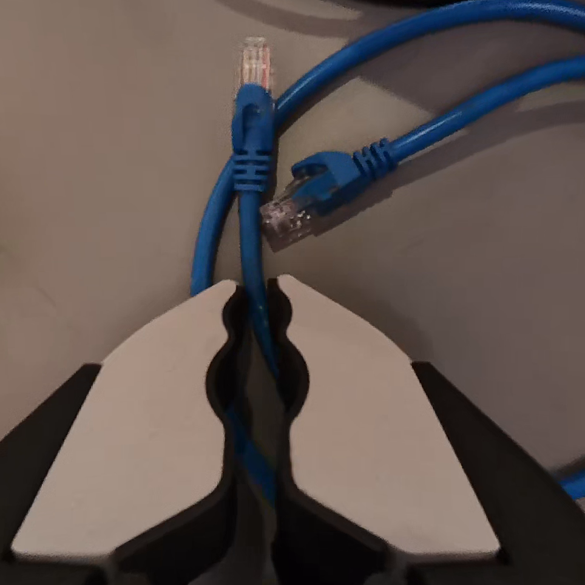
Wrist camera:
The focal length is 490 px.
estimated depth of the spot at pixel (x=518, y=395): 13.9 cm
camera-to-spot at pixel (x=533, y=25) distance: 15.7 cm
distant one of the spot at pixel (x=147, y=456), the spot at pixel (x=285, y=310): the spot at pixel (x=285, y=310)
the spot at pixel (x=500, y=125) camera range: 15.3 cm
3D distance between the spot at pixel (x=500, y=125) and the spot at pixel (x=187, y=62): 9.9 cm
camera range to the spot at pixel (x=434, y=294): 14.5 cm
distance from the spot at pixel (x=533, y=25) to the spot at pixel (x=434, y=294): 8.7 cm
